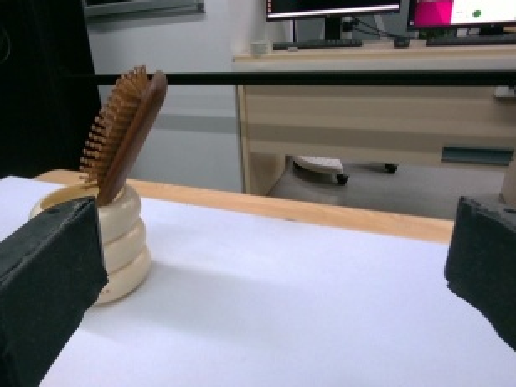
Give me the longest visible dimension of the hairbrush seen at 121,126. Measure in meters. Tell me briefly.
0.110 m or so.

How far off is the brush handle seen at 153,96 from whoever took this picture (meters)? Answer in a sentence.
Its depth is about 0.289 m.

